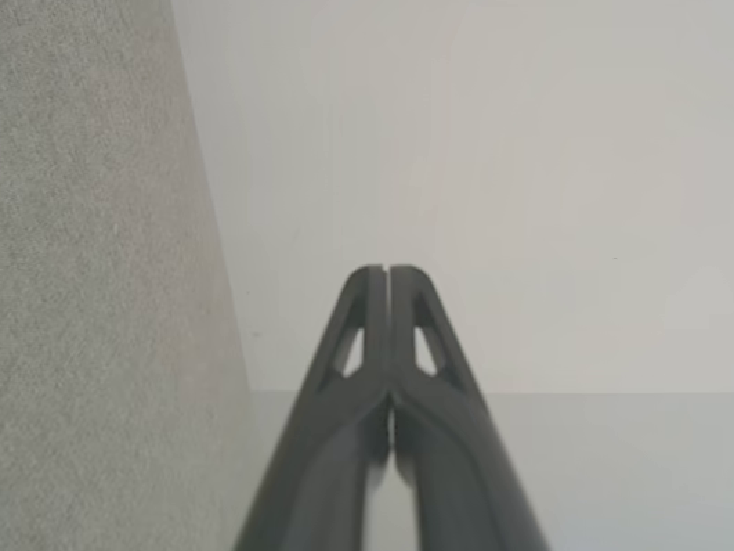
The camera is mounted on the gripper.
**Question:** I'd like the distance from the camera to the spot at pixel (114, 157). Answer in a sentence.
**Answer:** The range from the camera to the spot at pixel (114, 157) is 294 millimetres.

**Question:** Next, the distance between the spot at pixel (83, 428) and the spot at pixel (169, 373). Answer in a sentence.
**Answer:** The straight-line distance between the spot at pixel (83, 428) and the spot at pixel (169, 373) is 93 millimetres.

**Question:** Looking at this photo, what's the depth of the spot at pixel (169, 373)? Answer in a sentence.
**Answer:** The distance from the camera to the spot at pixel (169, 373) is 371 millimetres.

**Question:** depth from camera for the spot at pixel (154, 348)
Answer in a sentence.
**Answer:** The spot at pixel (154, 348) lies at roughly 348 millimetres from the camera.

**Question:** Between the spot at pixel (154, 348) and the spot at pixel (43, 492), what's the distance? Answer in a sentence.
**Answer:** Going straight from the spot at pixel (154, 348) to the spot at pixel (43, 492) covers 104 millimetres.

**Question:** Is the spot at pixel (127, 35) less than 170 millimetres out from the lens? Write 1 for yes and 0 for no.
**Answer:** 0

